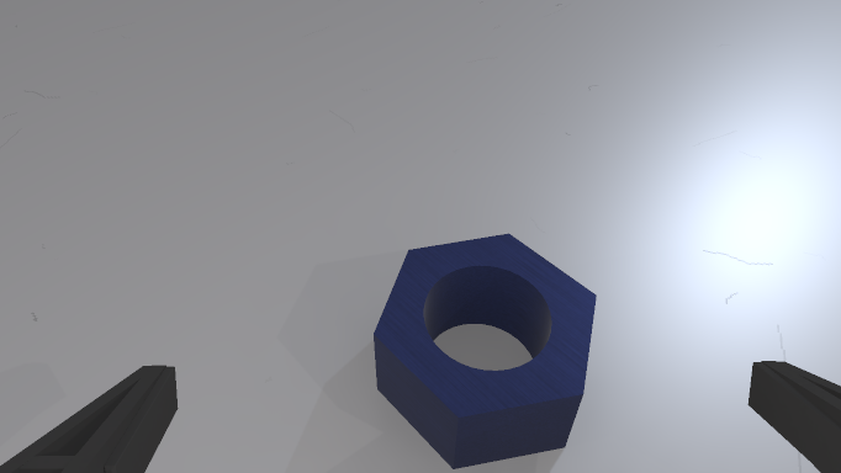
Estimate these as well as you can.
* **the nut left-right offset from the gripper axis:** right 0.004m
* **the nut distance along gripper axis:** 0.010m
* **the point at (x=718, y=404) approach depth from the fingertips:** 0.026m
